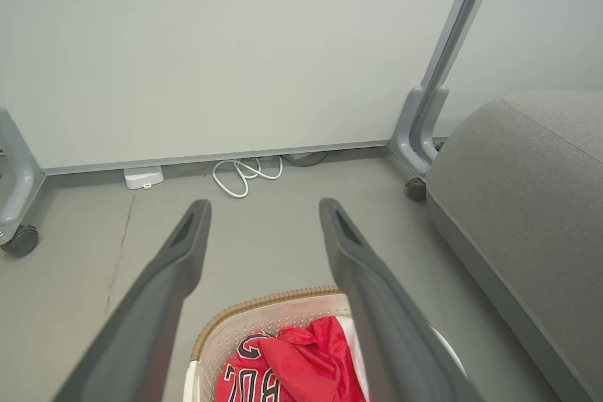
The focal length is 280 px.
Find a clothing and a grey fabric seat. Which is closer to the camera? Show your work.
Clothing: pixel (287, 370), depth ≈ 33.0 cm
Grey fabric seat: pixel (536, 180), depth ≈ 39.6 cm
Compare the depths: 33.0 < 39.6
Answer: clothing
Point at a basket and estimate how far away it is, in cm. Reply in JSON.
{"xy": [269, 313], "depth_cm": 38.4}
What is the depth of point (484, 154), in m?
0.477
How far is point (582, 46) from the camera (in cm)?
74.0
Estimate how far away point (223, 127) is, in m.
0.685
